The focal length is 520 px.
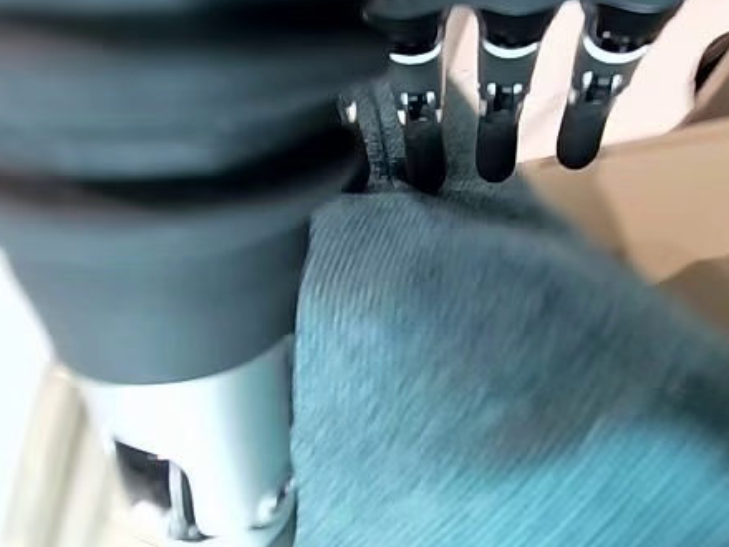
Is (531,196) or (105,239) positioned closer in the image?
(105,239)

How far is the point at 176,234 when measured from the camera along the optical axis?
5.1 cm

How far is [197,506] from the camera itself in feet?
0.26

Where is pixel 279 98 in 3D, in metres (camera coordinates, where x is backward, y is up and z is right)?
(-0.048, 0.016, -0.008)

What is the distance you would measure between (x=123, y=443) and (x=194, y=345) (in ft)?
0.07

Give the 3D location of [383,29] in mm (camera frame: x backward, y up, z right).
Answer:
(-62, 29, 2)

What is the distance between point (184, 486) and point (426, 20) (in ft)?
0.28

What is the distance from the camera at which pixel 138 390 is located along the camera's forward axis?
0.218 feet

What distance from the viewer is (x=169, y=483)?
3.00 inches

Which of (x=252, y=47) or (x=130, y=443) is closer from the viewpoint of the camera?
(x=252, y=47)

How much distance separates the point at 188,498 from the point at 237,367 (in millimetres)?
25

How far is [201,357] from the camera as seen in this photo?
66mm

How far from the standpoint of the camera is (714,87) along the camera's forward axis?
1.382ft

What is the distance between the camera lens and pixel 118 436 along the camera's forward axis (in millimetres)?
72

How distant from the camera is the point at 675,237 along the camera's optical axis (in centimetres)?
18.8

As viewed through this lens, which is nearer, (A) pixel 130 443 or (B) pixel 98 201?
(B) pixel 98 201

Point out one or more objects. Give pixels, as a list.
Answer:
- blue cloth (555, 489)

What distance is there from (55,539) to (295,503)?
634 mm
